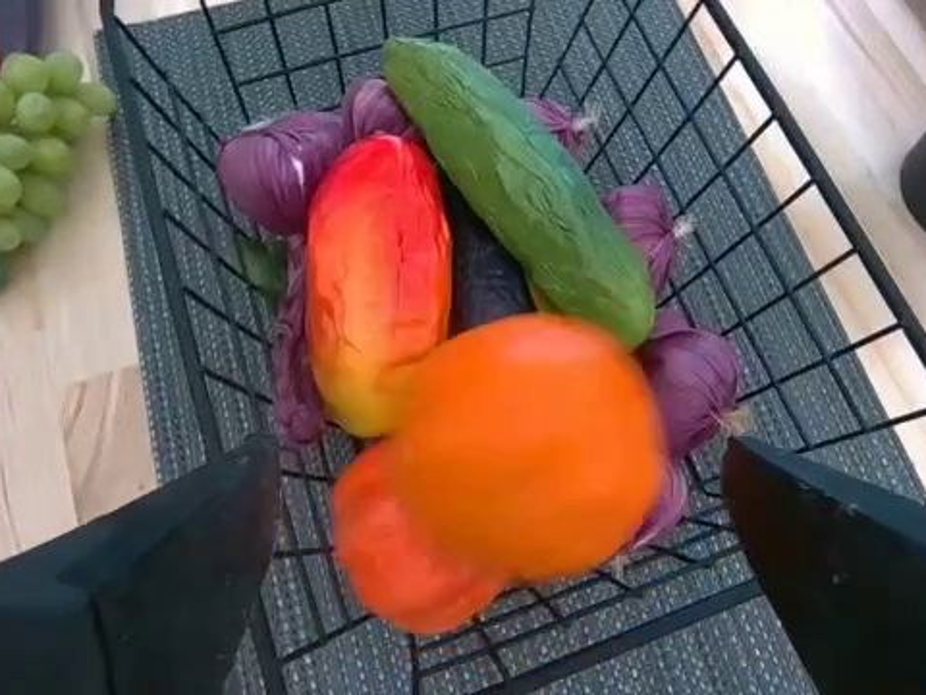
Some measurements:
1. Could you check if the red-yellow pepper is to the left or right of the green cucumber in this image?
left
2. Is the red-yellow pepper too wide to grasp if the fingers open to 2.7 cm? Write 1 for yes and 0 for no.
1
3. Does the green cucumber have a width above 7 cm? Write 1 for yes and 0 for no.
0
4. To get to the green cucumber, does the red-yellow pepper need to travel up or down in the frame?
up
